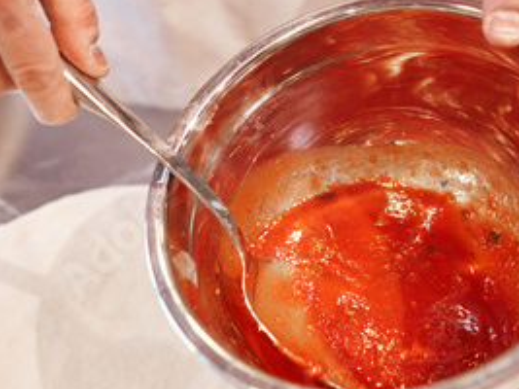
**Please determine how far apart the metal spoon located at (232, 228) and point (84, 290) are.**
approximately 12.3 centimetres

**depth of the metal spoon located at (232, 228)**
approximately 49.7 centimetres

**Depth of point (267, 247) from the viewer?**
approximately 52.4 centimetres

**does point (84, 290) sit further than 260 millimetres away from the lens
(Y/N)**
Y

